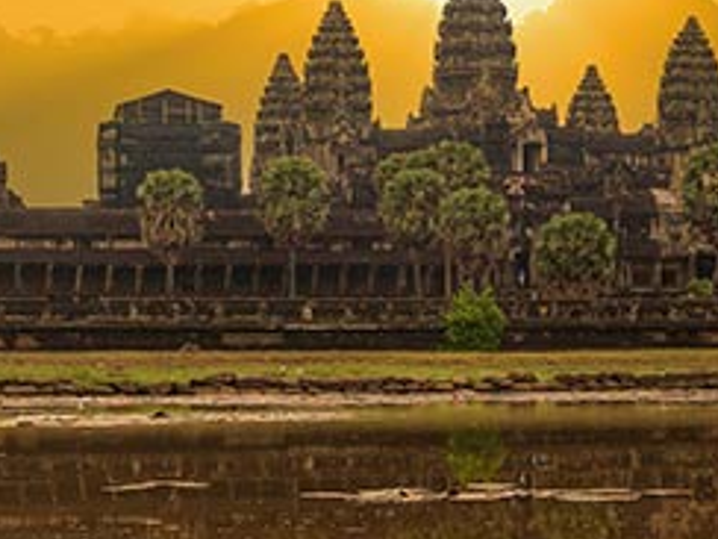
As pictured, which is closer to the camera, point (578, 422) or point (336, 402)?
point (578, 422)

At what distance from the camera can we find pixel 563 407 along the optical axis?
53.9 m

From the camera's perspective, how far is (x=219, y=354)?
246ft

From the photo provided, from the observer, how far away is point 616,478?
107 ft

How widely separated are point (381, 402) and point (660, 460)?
21735mm

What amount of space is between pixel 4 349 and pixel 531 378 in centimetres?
2120

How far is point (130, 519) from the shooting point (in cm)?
2798

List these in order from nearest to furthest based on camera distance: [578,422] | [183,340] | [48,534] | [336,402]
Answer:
[48,534], [578,422], [336,402], [183,340]

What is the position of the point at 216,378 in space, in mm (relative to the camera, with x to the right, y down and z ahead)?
(-3653, 2802, 63311)

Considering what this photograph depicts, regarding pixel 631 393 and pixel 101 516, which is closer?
pixel 101 516

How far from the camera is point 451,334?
77.9 meters

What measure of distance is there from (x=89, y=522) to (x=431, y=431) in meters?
17.4

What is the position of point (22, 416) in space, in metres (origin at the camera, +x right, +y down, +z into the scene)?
(-6.95, 3.04, 51.19)

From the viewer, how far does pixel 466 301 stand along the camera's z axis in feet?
256

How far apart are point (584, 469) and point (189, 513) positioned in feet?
25.8

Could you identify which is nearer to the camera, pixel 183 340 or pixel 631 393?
pixel 631 393

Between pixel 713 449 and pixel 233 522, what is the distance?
43.0ft

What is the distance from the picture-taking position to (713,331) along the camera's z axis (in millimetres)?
78779

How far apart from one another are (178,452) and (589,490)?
33.5 feet

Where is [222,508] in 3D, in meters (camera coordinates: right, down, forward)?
(-1.60, 2.80, 28.95)

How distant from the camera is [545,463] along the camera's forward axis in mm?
35690

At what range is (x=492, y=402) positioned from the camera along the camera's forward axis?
188 feet

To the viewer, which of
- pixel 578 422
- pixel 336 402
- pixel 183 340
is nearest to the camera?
pixel 578 422
